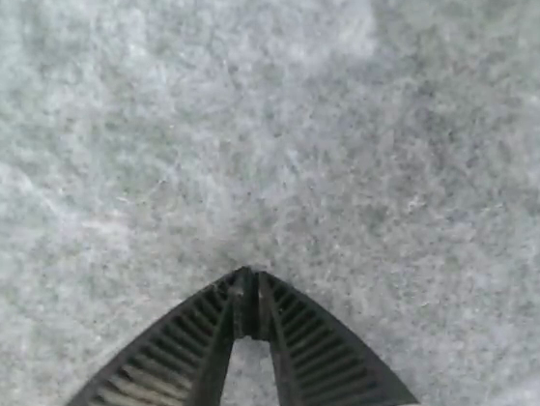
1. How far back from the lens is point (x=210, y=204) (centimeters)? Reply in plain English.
The range from the camera to point (x=210, y=204) is 11.5 centimeters.
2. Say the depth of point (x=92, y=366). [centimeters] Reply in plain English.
Point (x=92, y=366) sits 12.1 centimeters from the camera.
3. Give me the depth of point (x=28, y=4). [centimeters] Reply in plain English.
From the lens, point (x=28, y=4) is about 10.4 centimeters away.
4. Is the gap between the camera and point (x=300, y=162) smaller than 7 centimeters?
nope
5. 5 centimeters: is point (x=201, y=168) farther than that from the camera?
yep
